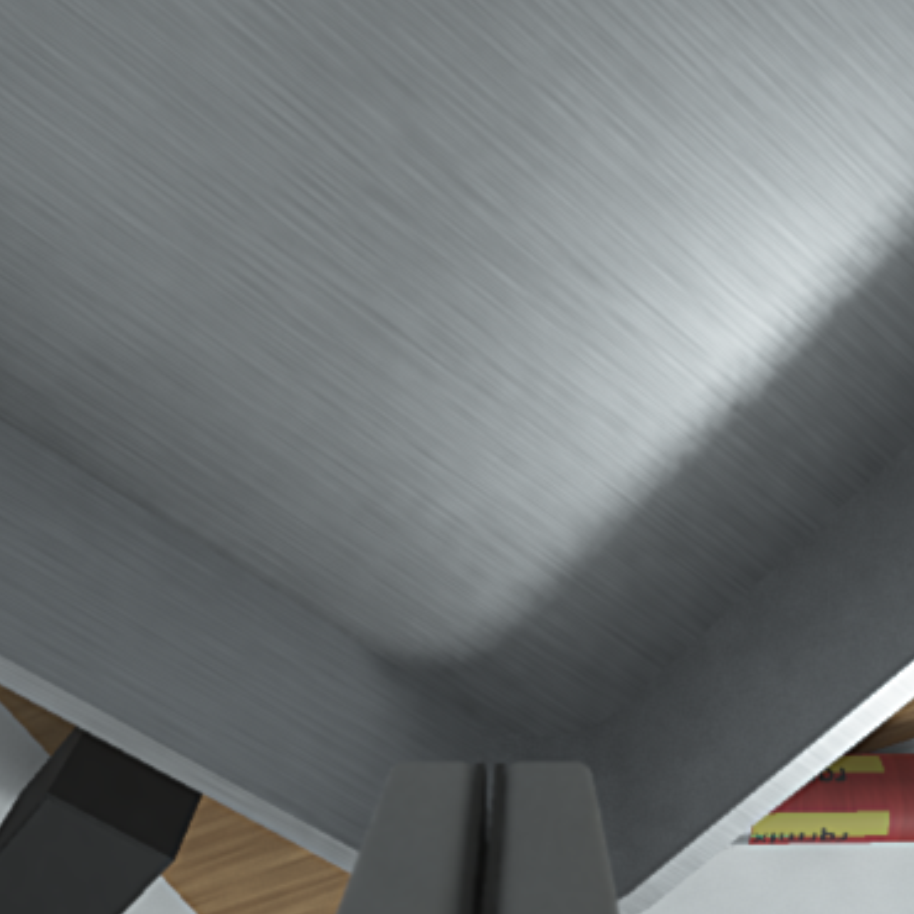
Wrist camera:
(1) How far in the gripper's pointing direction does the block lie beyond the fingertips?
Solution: 0.107 m
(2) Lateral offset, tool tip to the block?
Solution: Left: 0.101 m
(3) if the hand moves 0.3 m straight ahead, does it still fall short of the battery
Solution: No
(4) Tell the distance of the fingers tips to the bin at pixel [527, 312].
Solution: 0.138 m
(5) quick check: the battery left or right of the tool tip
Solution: Right
